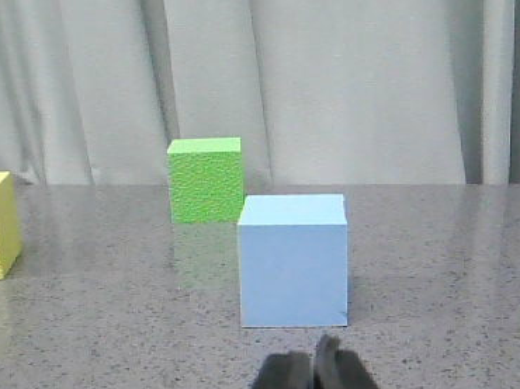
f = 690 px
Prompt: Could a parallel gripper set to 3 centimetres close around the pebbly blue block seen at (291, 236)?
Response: no

